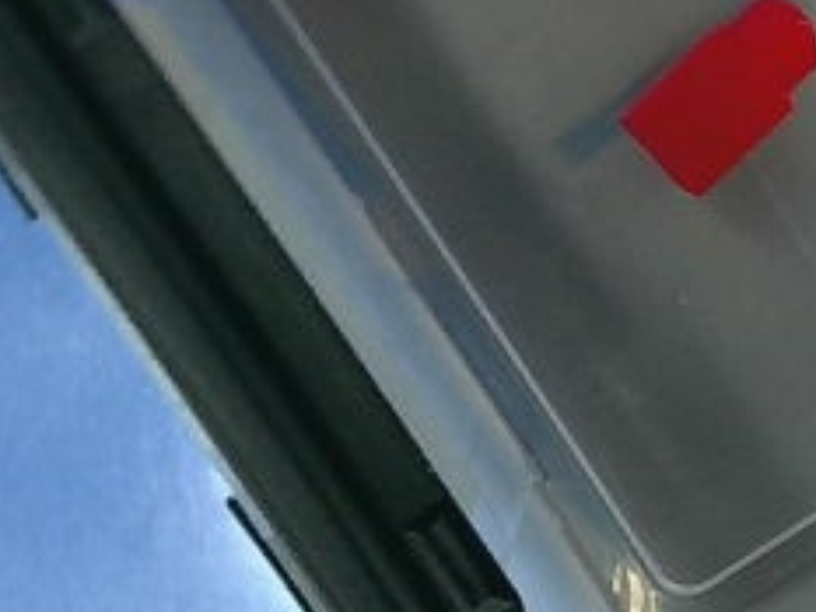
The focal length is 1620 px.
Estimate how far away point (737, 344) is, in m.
0.495
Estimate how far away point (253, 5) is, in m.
0.479
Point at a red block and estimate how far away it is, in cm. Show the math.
Position in the image: (709, 110)
Edge pixels: (660, 161), (806, 15)
Size in the image = sqrt((806 - 660)**2 + (161 - 15)**2) = 206 px
Physical size ~ 5.8 cm
Depth = focal length * physical size / size in the image = 1620 * 5.8 / 206 = 45.6 cm
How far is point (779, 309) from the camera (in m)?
0.494
